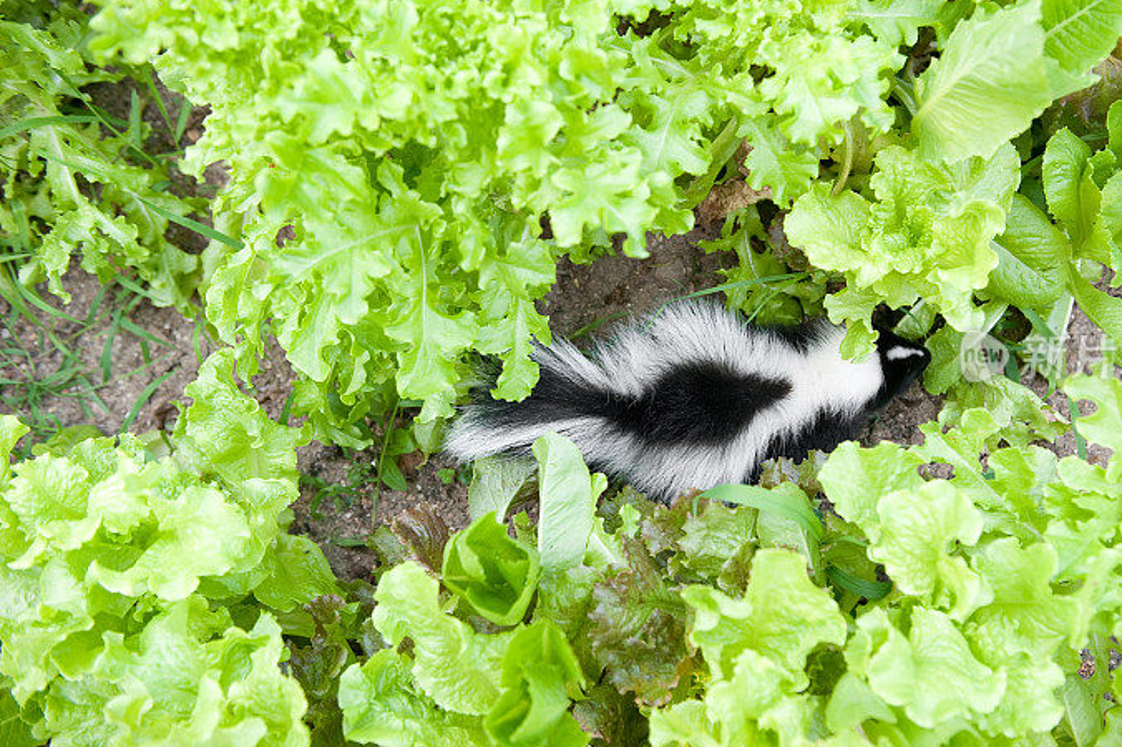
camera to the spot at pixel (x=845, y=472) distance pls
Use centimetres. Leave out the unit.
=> 60.9
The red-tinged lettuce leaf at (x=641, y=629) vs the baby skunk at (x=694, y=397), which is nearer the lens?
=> red-tinged lettuce leaf
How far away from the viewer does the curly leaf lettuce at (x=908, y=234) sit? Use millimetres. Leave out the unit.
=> 693
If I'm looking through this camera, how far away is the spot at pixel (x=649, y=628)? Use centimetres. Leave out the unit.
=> 64.0
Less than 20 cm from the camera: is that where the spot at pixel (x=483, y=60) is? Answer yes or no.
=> no
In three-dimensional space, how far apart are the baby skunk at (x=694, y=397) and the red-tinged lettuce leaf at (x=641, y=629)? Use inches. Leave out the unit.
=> 7.9
